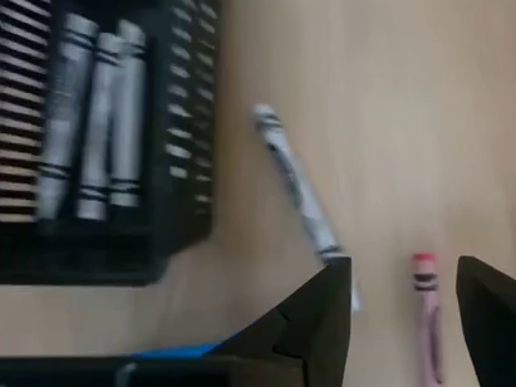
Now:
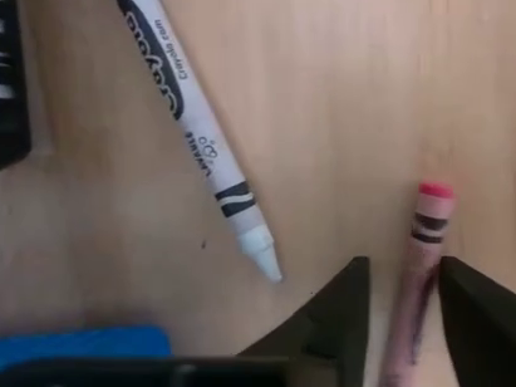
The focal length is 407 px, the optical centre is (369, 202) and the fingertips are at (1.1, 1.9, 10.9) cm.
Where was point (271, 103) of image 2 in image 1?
[353, 196]
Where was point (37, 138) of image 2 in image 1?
[214, 228]
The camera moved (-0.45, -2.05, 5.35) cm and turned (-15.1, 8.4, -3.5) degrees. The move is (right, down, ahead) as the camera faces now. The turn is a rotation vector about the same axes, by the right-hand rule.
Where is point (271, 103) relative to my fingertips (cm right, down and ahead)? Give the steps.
Match in image 1: (353, 196)
Lens distortion: small
Without the rotation = (353, 196) rotated by (15.1, -8.4, 3.5) degrees = (294, 82)
Parallax in x = 294 − 271 = 23 px
Pixels from centre = 294 − 369 = -75 px
Depth = (focal length × move right − pixels from centre × move ahead) / parallax = (407 × (-0.45) − (-75) × 5.35) / 23 = (-183.15 − (-401.25)) / 23 = 218.1 / 23 = 9.5 cm
Right of the camera = (x − centre x) × depth / focal length = (271 − 369) × 9.5 / 407 = -2.3 cm
Down from the camera = (y − centre y) × depth / focal length = (103 − 202) × 9.5 / 407 = -2.3 cm
From the fingertips = (right, down, depth) − fingertips = (-2.3, -2.3, 9.5) − (1.1, 1.9, 10.9) = (-3.4, -4.2, -1.4) cm
Between the fingers? no
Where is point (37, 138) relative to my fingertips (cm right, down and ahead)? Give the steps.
Match in image 1: (214, 228)
Lens distortion: small
Without the rotation = (214, 228) rotated by (15.1, -8.4, 3.5) degrees = (138, 105)
Parallax in x = 138 − 37 = 101 px
Pixels from centre = 138 − 369 = -231 px
Depth = (focal length × move right − pixels from centre × move ahead) / parallax = (407 × (-0.45) − (-231) × 5.35) / 101 = (-183.15 − (-1235.85)) / 101 = 1052.7 / 101 = 10.4 cm
Right of the camera = (x − centre x) × depth / focal length = (37 − 369) × 10.4 / 407 = -8.5 cm
Down from the camera = (y − centre y) × depth / focal length = (138 − 202) × 10.4 / 407 = -1.6 cm
From the fingertips = (right, down, depth) − fingertips = (-8.5, -1.6, 10.4) − (1.1, 1.9, 10.9) = (-9.6, -3.5, -0.5) cm
Between the fingers? no
